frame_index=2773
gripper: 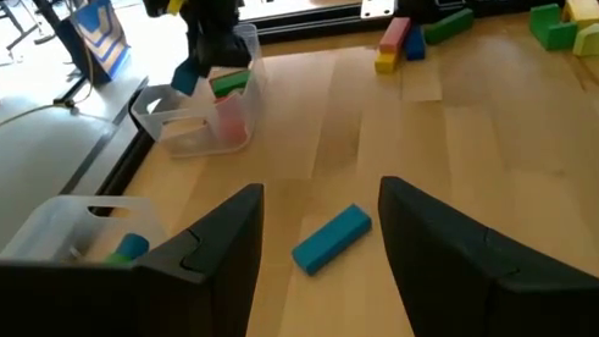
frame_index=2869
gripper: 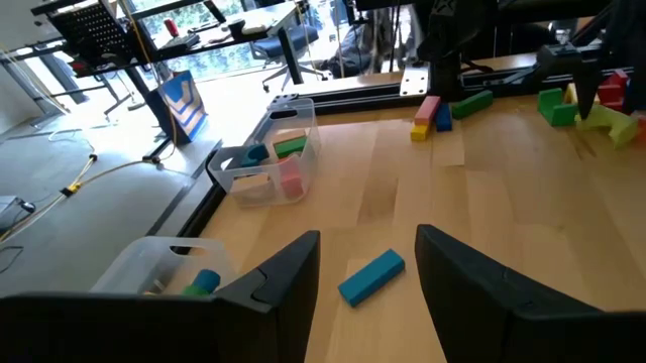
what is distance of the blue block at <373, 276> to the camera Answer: 35 cm
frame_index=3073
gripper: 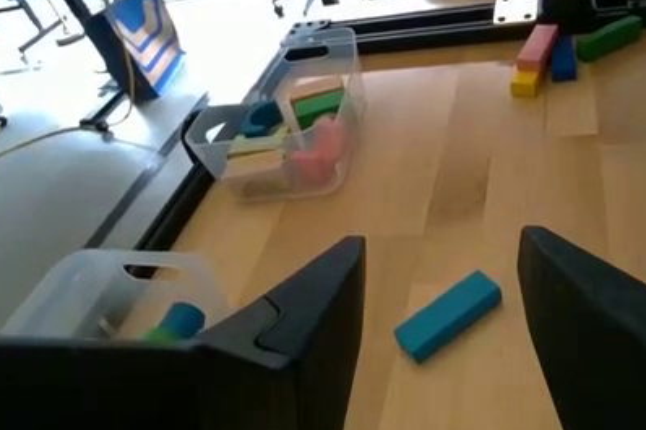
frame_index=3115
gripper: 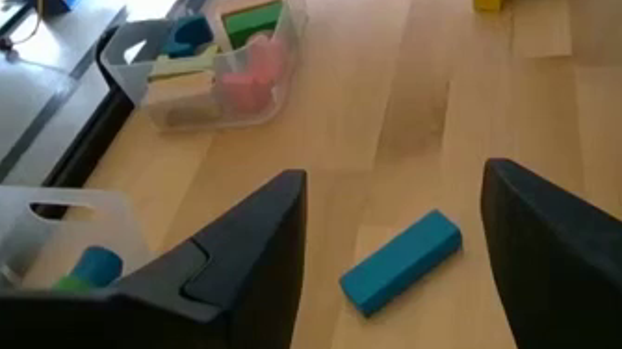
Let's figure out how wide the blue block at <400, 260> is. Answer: 3 cm
